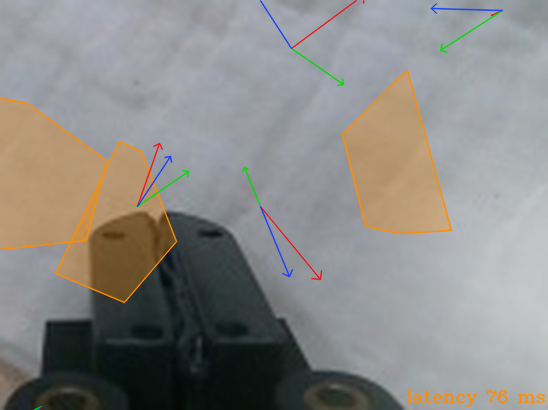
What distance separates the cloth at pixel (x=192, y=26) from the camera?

Maybe 0.133 m.

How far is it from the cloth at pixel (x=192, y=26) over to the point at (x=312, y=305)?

Somewhere around 0.057 m.

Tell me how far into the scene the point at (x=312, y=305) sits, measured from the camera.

I'd estimate 0.103 m.

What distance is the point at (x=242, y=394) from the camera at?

Looks like 0.072 m.

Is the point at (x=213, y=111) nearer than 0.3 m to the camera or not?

yes

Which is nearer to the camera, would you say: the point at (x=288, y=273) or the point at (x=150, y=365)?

That's the point at (x=150, y=365).

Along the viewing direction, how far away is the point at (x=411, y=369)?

The camera is 0.115 m from the point at (x=411, y=369).

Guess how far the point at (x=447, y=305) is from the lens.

It's roughly 0.119 m from the lens.

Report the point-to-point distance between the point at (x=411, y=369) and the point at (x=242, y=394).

That's roughly 0.048 m.

